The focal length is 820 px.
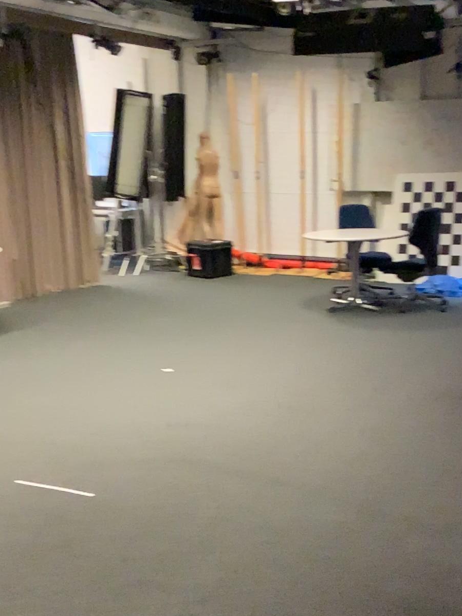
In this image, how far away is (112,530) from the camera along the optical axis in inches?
131

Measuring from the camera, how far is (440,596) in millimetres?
2760

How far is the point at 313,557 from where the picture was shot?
3.06m

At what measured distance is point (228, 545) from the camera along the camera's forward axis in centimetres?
317

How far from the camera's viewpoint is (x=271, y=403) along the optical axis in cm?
493

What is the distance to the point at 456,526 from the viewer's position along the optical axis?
3.25 m

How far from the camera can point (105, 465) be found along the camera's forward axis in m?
4.02
